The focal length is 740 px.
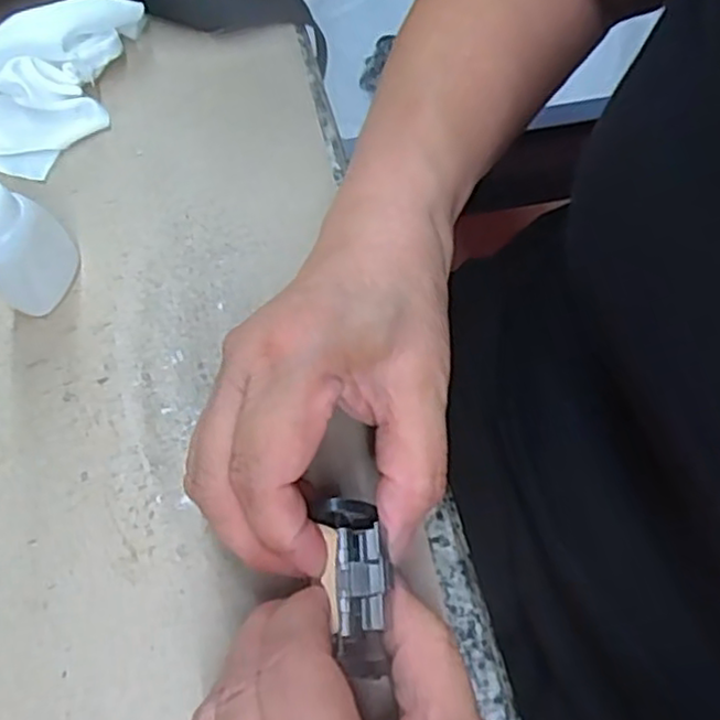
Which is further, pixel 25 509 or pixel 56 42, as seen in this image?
pixel 56 42

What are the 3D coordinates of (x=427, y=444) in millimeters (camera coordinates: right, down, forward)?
(20, 25, 228)

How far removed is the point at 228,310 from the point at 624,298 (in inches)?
5.68

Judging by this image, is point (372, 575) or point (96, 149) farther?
point (96, 149)

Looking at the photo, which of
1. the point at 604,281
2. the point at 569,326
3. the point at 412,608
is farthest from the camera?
the point at 569,326

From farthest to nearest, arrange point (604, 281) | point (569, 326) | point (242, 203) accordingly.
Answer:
point (242, 203)
point (569, 326)
point (604, 281)

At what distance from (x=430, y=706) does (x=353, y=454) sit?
8.5 cm

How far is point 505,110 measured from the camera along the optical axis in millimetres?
286

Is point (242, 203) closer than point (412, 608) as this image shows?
No

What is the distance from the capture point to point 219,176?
314 millimetres

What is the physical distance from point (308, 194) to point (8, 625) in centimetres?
19.5

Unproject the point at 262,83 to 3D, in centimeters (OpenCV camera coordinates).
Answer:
(-4.6, -13.2, 33.7)

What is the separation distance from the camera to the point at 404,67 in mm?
285

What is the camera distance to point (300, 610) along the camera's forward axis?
206 millimetres

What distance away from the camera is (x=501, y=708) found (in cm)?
24.2

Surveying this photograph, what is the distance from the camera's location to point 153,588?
0.250 m

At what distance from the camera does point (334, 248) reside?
0.241m

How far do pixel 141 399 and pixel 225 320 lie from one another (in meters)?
0.044

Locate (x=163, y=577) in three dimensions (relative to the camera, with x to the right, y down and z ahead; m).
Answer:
(-0.066, 0.072, 0.251)

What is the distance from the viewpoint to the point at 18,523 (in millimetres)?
258

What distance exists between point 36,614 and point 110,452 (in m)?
0.057

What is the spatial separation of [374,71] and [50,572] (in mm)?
539

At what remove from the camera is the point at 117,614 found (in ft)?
0.813
